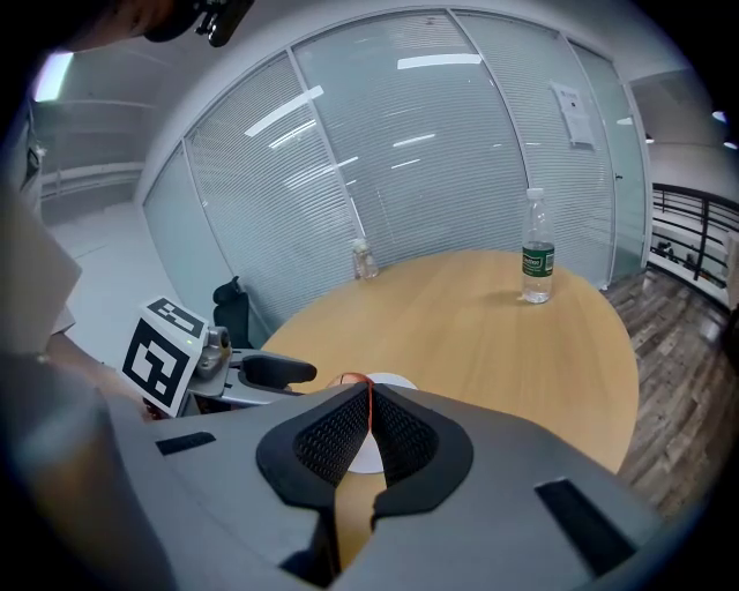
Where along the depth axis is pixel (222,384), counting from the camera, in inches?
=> The camera is separated from pixel (222,384) by 4.6 in.
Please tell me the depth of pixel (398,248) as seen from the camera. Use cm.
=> Pixel (398,248) has a depth from the camera of 96.2 cm.
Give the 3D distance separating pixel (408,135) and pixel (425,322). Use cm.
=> Pixel (408,135) and pixel (425,322) are 93.8 cm apart.
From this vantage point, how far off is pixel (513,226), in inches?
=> From where the picture was taken, pixel (513,226) is about 32.5 in away.
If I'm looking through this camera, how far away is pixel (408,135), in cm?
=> The estimated depth of pixel (408,135) from the camera is 69.6 cm.
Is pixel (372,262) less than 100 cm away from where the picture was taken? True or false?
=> True
